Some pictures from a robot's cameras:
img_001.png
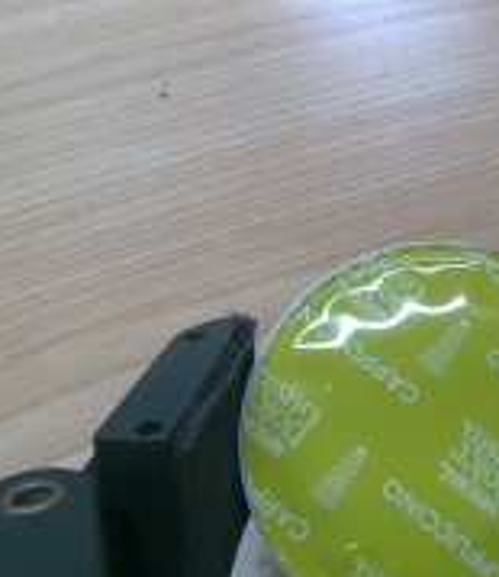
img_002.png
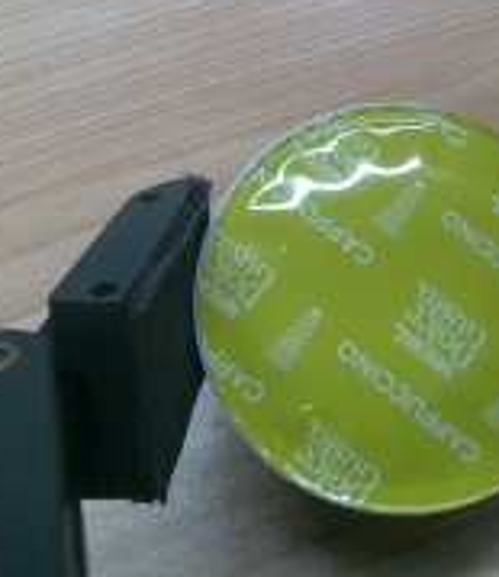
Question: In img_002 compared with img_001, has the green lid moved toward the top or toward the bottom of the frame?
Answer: toward the top

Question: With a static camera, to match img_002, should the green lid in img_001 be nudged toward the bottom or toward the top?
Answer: toward the top

